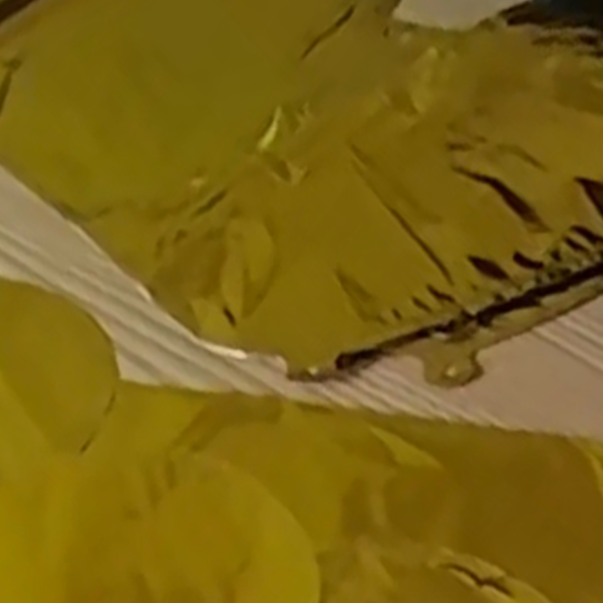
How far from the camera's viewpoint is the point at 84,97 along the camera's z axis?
1.744 feet

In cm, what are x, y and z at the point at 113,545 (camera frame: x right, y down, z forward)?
(-5.3, 6.9, 37.2)

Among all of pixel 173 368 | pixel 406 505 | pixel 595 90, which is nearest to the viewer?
pixel 406 505

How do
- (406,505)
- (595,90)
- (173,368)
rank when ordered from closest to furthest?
1. (406,505)
2. (173,368)
3. (595,90)

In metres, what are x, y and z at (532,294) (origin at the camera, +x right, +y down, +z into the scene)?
(0.075, -0.002, 0.439)

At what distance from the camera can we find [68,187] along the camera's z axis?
48.8 centimetres

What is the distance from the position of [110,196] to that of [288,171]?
6.5 cm

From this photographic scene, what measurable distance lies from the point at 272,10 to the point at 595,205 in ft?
0.546

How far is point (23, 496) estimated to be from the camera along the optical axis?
1.261ft

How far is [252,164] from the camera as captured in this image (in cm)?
48.5

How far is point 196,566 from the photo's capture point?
1.196 feet

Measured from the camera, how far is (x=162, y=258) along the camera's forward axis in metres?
0.455

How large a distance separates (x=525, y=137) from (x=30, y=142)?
185 mm

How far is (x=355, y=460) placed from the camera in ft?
1.276

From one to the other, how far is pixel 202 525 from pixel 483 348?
110 millimetres

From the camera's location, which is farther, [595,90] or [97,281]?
[595,90]

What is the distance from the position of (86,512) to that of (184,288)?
95 mm

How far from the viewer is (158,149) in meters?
0.501

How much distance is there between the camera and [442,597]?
1.156 feet

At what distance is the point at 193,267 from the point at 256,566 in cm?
12.4

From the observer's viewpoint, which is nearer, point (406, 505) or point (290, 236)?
point (406, 505)

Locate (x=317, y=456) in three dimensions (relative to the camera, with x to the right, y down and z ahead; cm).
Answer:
(0.5, 4.6, 39.2)
